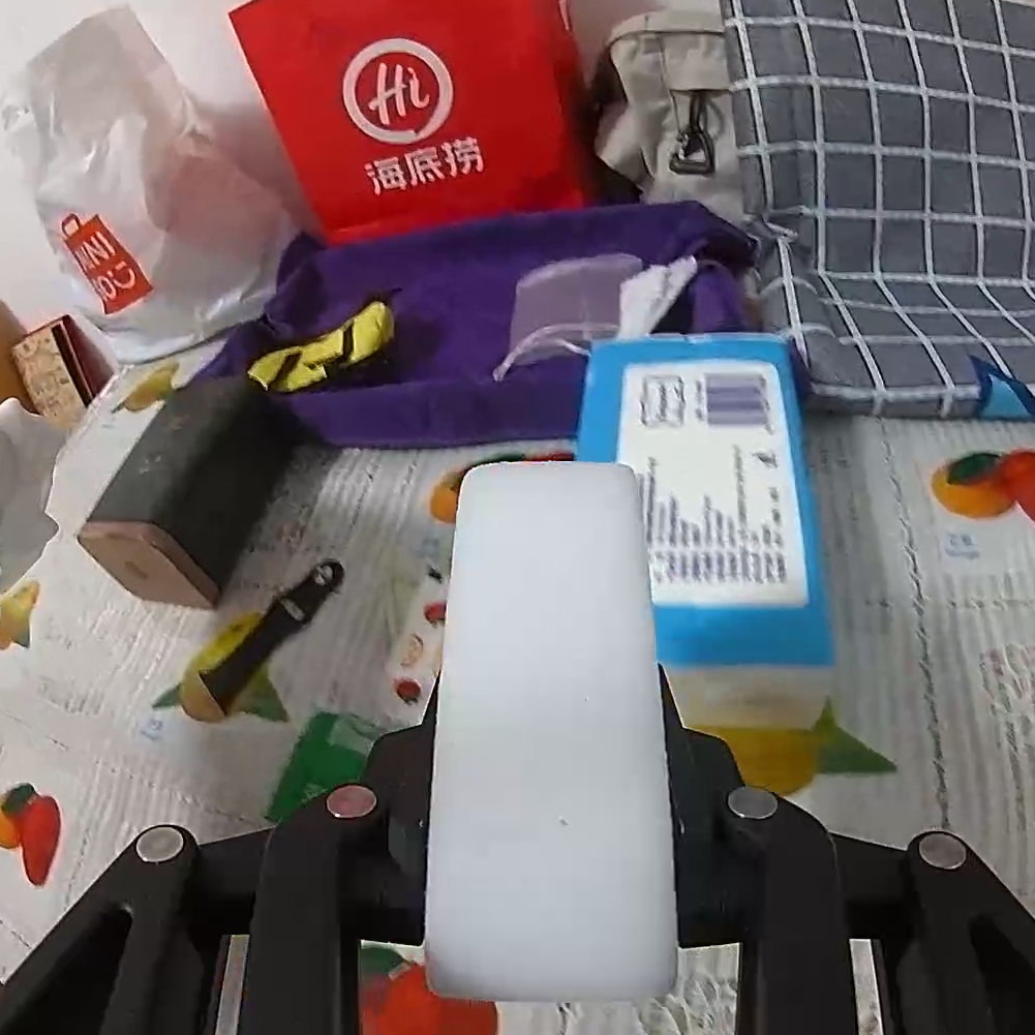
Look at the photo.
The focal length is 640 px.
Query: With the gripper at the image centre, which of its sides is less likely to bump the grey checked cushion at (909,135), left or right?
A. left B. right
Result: A
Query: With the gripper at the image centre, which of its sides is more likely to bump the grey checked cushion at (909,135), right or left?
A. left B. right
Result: B
